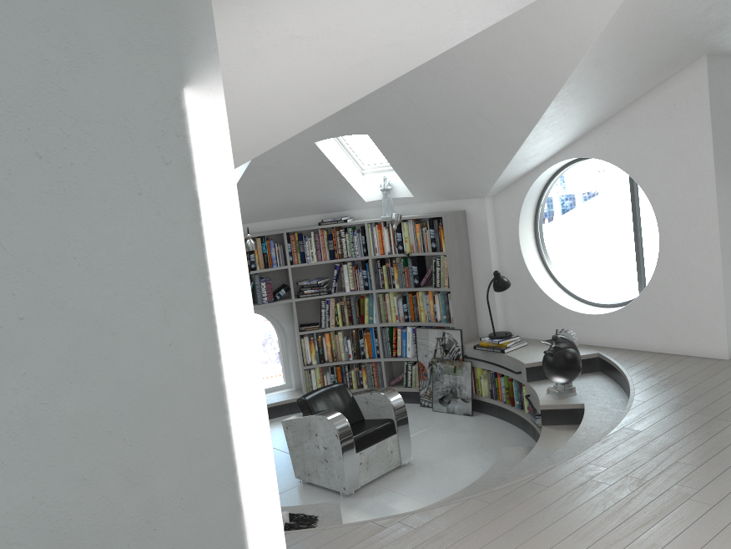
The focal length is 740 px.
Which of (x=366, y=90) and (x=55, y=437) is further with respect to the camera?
(x=366, y=90)

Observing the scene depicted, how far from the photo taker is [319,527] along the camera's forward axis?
13.1 feet

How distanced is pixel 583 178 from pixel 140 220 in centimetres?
3613

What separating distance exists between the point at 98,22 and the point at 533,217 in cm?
587

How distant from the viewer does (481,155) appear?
666 centimetres

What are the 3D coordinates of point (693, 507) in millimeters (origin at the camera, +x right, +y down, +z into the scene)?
(1635, 1161, 3765)

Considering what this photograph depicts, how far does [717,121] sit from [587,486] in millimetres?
3387

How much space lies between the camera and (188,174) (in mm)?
2529

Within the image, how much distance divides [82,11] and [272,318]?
6500 millimetres

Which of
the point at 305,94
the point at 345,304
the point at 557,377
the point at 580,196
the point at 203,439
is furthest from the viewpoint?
the point at 580,196

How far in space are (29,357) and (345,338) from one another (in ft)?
20.2

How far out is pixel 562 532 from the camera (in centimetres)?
366

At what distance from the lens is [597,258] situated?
26151 mm

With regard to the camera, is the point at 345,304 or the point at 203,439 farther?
the point at 345,304

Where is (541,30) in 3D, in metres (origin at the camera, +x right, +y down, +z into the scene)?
(1.12, -1.55, 4.69)

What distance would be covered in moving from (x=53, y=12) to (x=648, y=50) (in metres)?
4.25

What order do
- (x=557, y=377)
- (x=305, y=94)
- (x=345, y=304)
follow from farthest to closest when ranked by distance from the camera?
1. (x=345, y=304)
2. (x=557, y=377)
3. (x=305, y=94)

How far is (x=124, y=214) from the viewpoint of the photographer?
7.83 ft

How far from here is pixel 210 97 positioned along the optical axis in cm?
258

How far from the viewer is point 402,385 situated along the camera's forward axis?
27.3ft

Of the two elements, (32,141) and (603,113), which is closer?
(32,141)

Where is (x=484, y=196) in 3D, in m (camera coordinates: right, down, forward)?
(1.21, -0.79, 7.53)

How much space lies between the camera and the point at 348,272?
8.29 meters
